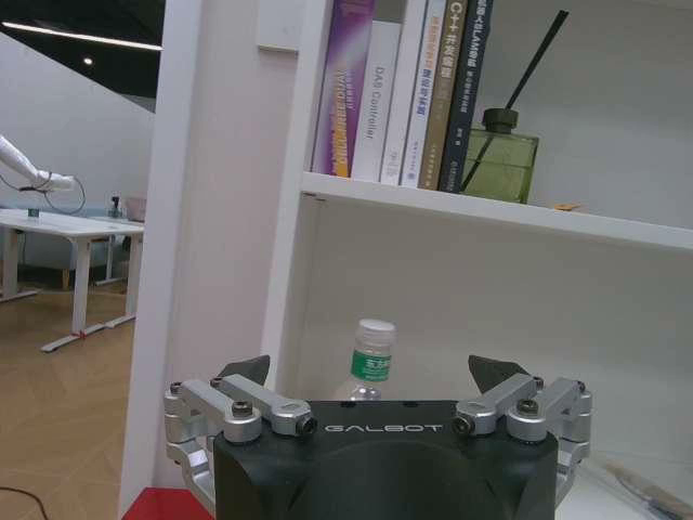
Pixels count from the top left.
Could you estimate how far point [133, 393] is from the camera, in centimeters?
58.9 cm

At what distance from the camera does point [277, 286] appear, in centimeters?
35.7 cm

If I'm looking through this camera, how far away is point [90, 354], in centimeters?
225.3 cm

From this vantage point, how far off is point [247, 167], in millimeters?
565 mm

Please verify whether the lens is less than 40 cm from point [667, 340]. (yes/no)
no

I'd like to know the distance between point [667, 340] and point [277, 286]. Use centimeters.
58.7 cm

